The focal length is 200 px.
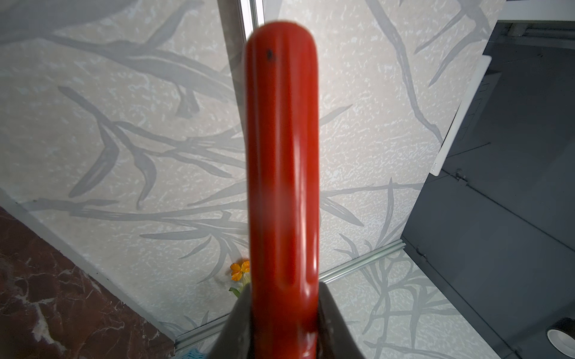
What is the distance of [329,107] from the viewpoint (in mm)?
425

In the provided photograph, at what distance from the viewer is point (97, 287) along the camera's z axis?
395mm

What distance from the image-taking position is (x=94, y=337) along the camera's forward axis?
35.9 centimetres

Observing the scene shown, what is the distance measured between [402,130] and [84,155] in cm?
67.2

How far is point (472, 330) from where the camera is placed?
68.0cm

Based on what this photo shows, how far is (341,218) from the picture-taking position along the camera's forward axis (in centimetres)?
67.0

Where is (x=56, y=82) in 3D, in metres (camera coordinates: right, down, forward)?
(-0.297, -0.116, 0.259)

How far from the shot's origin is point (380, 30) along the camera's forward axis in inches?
14.73

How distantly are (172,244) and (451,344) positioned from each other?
90.5cm

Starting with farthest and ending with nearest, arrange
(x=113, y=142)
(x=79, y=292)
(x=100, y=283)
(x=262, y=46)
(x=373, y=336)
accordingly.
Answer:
(x=373, y=336)
(x=100, y=283)
(x=79, y=292)
(x=113, y=142)
(x=262, y=46)

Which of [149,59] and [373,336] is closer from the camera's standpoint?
[149,59]

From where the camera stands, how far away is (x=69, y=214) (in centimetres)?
35.1

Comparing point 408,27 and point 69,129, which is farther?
point 408,27

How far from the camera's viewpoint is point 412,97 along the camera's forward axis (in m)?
0.49

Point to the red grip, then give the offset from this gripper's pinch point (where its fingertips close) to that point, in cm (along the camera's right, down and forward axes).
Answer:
(281, 156), offset (-0.1, -5.7, -3.6)

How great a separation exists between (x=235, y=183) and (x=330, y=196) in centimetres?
28.4

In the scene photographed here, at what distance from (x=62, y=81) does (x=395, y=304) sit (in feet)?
3.35

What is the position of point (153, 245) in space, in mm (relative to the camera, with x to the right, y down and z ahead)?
(-300, 141, 455)
